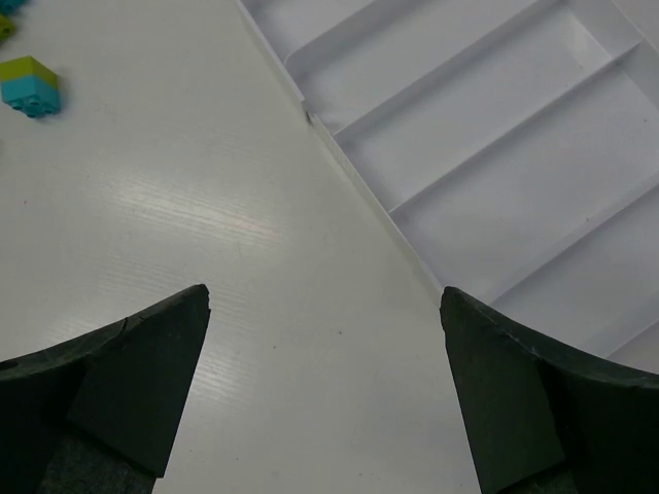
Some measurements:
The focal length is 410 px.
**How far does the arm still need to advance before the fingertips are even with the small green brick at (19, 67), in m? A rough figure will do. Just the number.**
0.27

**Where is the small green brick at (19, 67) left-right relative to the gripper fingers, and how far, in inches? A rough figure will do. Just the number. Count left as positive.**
11

